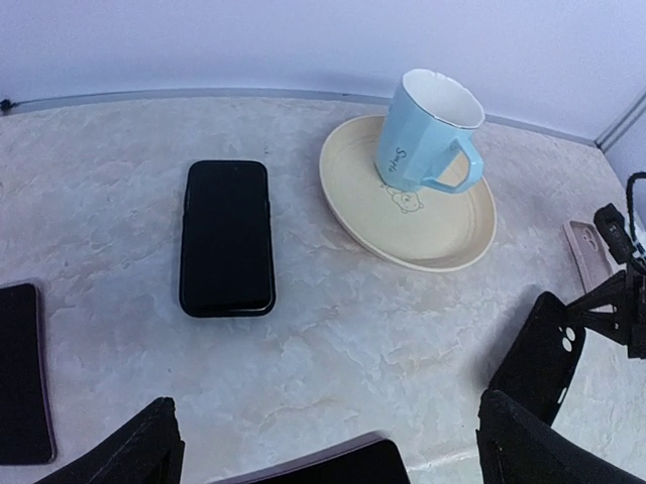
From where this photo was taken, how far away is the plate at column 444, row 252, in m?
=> 0.34 m
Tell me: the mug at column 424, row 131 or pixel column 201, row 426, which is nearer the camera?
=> pixel column 201, row 426
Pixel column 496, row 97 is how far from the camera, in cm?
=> 51 cm
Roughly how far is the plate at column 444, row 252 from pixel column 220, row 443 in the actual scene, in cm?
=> 27 cm
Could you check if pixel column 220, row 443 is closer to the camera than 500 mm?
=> yes
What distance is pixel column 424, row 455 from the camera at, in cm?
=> 24 cm
